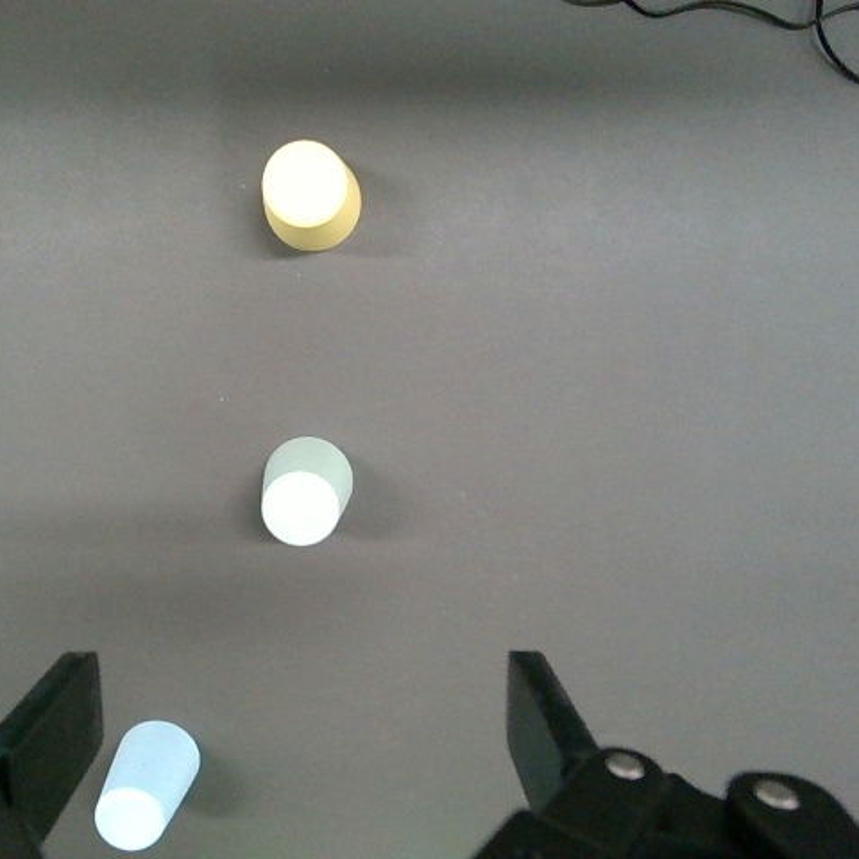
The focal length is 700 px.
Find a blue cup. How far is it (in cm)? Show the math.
Pixel: (147, 790)
Edges: (109, 768), (179, 803)
Span in pixels = sqrt((179 - 109)**2 + (803 - 768)**2) = 78 px
True span ~ 6.6 cm
Depth = focal length * true span / span in pixels = 700 * 6.6 / 78 = 59.2 cm
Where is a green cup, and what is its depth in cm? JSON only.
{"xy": [305, 491], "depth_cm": 48.6}
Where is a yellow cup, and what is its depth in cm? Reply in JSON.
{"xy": [308, 192], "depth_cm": 46.2}
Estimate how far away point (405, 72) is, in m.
0.526
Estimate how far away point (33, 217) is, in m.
0.553
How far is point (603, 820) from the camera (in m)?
0.092
